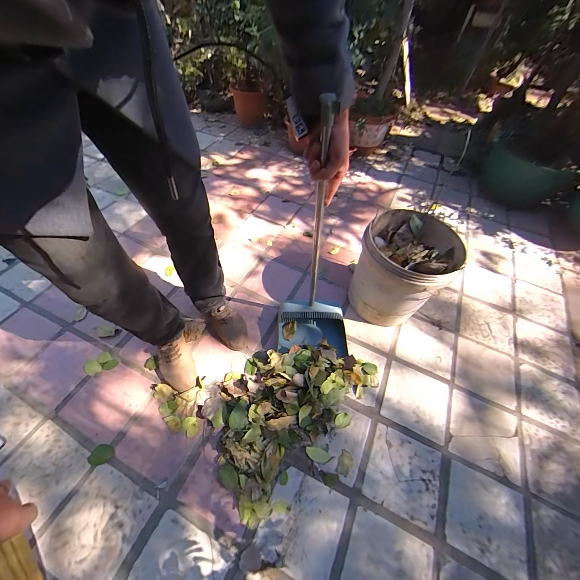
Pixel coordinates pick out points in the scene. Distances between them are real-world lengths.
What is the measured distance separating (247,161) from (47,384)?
1.498m

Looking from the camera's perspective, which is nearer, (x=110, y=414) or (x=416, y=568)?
(x=416, y=568)

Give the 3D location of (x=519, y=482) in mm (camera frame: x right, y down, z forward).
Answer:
(611, 511, 674)

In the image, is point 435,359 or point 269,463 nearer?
point 269,463

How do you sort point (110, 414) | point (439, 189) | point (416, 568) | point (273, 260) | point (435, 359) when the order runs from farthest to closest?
point (439, 189) > point (273, 260) > point (435, 359) > point (110, 414) > point (416, 568)

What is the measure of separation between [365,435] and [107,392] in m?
0.781

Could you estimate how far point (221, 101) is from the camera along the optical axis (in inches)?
81.60

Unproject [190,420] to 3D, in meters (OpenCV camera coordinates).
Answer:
(-0.283, 0.370, 0.722)

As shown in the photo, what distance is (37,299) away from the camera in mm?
923

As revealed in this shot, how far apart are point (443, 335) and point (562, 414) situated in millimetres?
372

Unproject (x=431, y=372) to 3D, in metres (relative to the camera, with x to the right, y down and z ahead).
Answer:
(0.475, 0.275, 0.848)

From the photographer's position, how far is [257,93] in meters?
1.939

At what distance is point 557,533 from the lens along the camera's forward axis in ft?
2.034

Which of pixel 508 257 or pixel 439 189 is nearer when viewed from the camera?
pixel 508 257

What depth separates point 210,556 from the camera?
1.909 ft

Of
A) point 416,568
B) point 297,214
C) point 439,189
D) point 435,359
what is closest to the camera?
point 416,568

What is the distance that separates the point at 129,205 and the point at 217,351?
981mm

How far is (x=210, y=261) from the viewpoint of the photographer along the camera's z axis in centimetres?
71.3

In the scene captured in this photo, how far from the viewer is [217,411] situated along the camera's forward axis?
2.433 feet

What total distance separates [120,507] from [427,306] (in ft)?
3.711

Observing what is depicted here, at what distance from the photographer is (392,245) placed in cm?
90.1

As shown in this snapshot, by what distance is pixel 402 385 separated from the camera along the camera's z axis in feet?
2.729

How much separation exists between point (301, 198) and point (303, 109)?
3.247 feet
